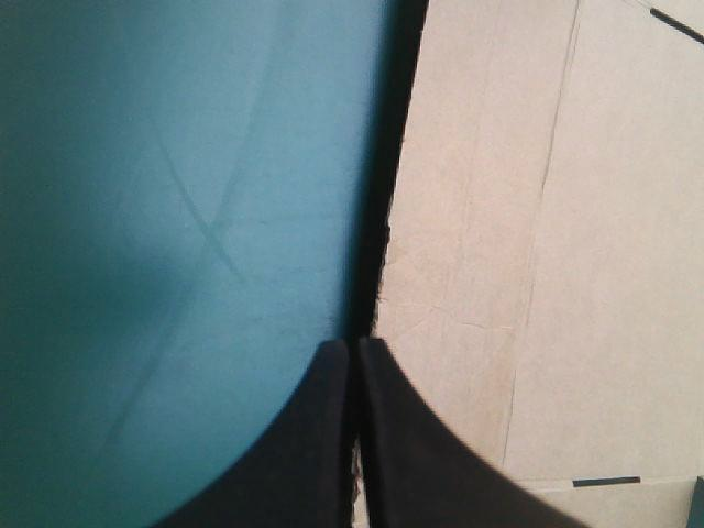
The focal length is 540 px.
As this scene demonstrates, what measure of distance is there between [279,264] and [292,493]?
0.549 feet

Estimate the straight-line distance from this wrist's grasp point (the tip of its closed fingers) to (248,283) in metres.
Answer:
0.113

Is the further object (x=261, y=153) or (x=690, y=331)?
(x=690, y=331)

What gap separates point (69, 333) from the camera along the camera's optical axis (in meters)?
0.196

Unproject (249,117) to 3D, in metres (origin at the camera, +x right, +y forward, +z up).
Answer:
(-0.040, 0.220, 0.048)

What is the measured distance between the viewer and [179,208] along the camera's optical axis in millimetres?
210

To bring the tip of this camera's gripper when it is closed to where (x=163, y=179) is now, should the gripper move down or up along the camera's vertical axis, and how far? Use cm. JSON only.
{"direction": "up", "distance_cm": 5.3}

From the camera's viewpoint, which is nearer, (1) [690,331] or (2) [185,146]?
(2) [185,146]

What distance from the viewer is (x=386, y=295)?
25.0 centimetres

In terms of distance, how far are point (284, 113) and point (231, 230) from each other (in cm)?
5.3

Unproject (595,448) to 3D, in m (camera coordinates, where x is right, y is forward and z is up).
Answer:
(0.145, 0.322, -0.124)

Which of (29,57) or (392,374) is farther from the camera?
(29,57)

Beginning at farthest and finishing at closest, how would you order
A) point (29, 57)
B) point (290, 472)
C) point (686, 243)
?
point (686, 243)
point (29, 57)
point (290, 472)

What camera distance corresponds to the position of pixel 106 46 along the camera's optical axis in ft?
0.642

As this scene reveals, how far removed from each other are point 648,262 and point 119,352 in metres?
0.298

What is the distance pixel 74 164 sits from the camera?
194 millimetres

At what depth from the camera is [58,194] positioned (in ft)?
0.631

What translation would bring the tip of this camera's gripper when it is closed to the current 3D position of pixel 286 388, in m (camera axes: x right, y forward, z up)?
(-0.028, 0.114, -0.034)

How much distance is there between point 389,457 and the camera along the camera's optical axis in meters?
0.073

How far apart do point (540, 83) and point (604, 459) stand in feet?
0.730

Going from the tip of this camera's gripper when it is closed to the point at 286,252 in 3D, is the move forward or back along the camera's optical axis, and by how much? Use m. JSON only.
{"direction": "forward", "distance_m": 0.111}

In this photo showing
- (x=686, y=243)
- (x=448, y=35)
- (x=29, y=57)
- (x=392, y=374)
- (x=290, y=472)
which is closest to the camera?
(x=290, y=472)

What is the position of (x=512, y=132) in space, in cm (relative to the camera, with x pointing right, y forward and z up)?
(8.4, 28.0, 5.4)

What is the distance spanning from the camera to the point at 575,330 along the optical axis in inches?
12.19

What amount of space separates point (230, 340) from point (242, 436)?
4.1cm

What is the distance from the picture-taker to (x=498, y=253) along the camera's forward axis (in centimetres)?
28.1

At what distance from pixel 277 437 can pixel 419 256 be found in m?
0.186
